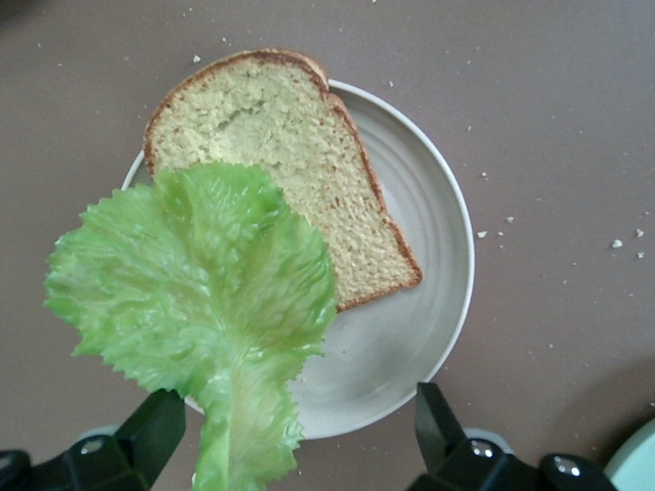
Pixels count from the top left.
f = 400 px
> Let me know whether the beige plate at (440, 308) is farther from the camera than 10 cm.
yes
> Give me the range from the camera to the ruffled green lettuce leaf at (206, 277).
It's roughly 14.1 cm from the lens.
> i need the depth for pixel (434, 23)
Roughly 22.0 cm from the viewpoint.
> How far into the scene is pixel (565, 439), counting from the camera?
Roughly 23.5 cm from the viewpoint.
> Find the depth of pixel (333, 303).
Roughly 14.9 cm.
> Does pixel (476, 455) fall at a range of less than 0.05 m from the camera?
no
